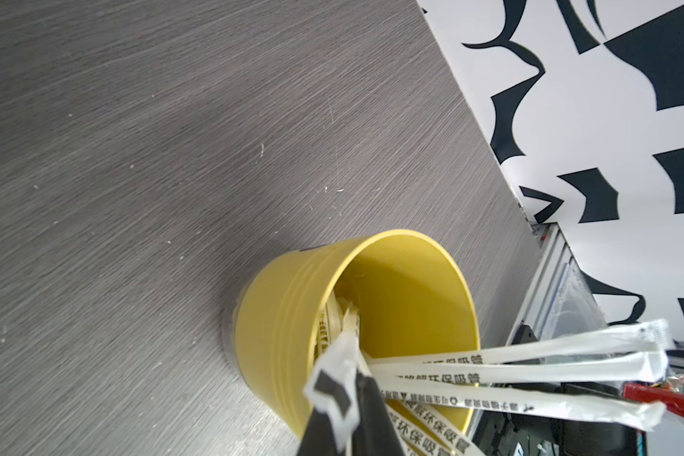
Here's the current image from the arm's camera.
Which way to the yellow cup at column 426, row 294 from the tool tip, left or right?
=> Right
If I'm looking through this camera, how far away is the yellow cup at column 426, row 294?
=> 21.2 centimetres
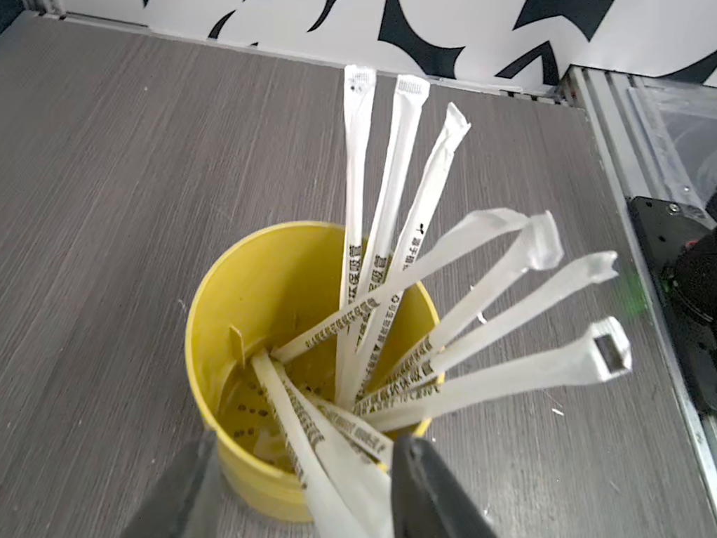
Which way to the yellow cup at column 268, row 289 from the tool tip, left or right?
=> Left
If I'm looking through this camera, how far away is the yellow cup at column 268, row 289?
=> 27.2 centimetres
